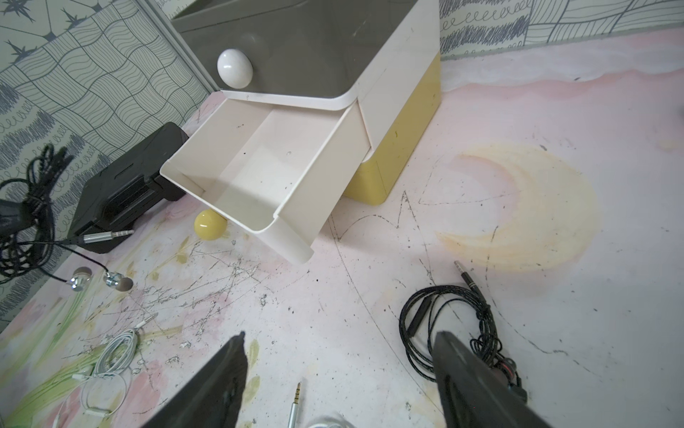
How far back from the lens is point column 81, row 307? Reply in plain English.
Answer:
In camera coordinates, point column 81, row 307 has a depth of 40.3 centimetres.
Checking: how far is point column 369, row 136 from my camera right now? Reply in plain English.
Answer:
Seen from the camera, point column 369, row 136 lies at a depth of 22.8 centimetres.
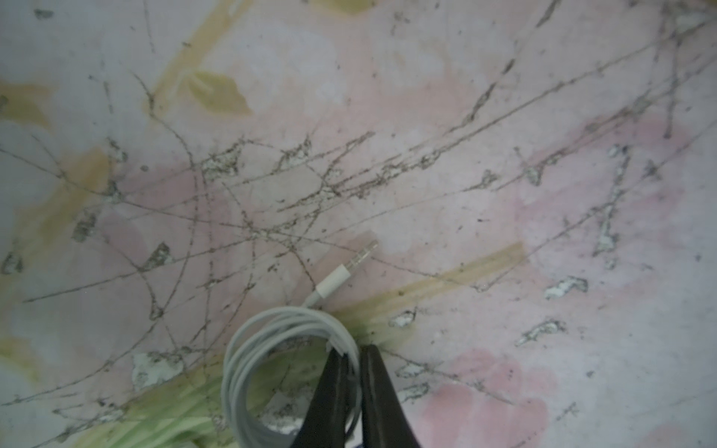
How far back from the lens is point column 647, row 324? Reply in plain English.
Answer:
In camera coordinates, point column 647, row 324 has a depth of 10.4 centimetres.
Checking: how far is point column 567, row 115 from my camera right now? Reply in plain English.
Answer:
Seen from the camera, point column 567, row 115 lies at a depth of 9.0 centimetres.
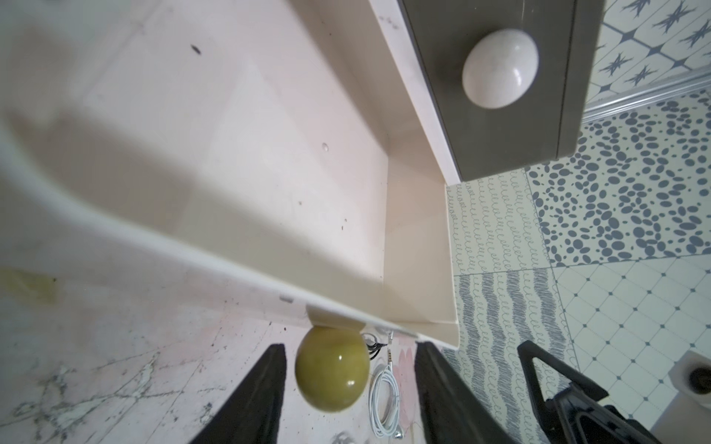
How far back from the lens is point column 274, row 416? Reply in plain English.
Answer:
In camera coordinates, point column 274, row 416 has a depth of 8.3 centimetres.
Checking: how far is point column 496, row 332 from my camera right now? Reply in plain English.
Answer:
Seen from the camera, point column 496, row 332 lies at a depth of 61.1 centimetres.
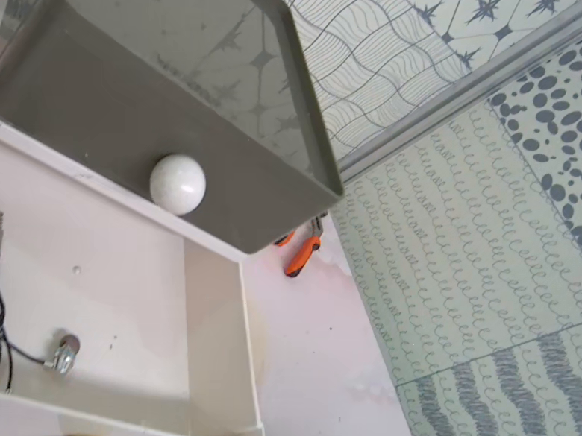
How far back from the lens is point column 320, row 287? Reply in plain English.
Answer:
In camera coordinates, point column 320, row 287 has a depth of 72.6 centimetres.
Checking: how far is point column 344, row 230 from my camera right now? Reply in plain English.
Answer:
Seen from the camera, point column 344, row 230 lies at a depth of 95.6 centimetres.
